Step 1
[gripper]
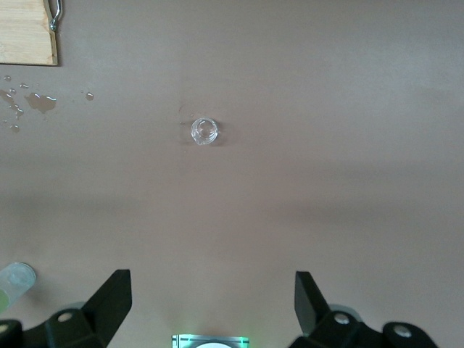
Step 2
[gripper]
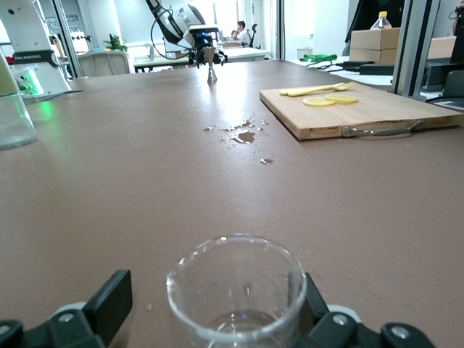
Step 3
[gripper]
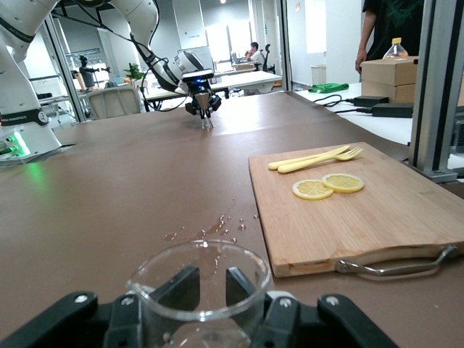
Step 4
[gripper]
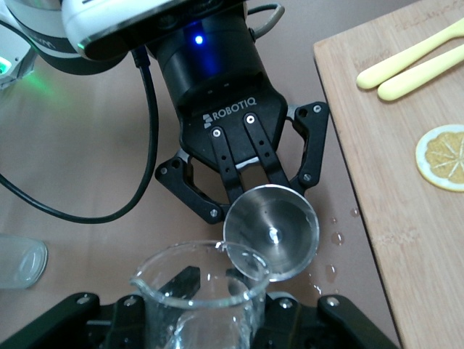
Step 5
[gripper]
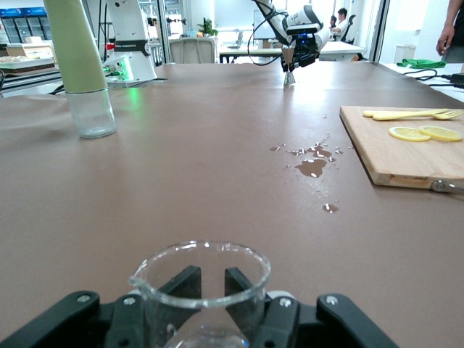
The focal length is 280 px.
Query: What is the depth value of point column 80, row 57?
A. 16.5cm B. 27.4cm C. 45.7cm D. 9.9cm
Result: C
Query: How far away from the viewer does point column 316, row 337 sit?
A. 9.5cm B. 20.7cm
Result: A
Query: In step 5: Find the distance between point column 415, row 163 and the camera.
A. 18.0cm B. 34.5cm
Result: B
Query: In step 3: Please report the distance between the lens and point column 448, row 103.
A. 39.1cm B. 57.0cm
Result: A
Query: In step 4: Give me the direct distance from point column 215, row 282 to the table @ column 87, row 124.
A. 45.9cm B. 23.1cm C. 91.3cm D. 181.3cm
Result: A
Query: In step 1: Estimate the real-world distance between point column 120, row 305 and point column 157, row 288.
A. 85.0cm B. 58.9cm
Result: B
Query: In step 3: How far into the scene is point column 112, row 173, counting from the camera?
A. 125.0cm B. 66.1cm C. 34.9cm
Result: B
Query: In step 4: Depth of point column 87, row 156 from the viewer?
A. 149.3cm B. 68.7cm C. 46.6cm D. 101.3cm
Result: C
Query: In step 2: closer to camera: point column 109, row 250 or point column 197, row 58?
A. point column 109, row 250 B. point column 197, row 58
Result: A
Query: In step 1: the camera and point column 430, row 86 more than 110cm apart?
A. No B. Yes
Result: A
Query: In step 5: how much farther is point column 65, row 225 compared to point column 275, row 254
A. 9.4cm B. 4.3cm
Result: B
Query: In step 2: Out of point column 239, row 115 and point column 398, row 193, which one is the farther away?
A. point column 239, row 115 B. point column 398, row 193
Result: A
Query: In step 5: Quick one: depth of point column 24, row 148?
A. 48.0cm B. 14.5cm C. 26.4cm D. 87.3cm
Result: A
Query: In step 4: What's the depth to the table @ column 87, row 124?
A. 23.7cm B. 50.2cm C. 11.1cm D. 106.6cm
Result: B
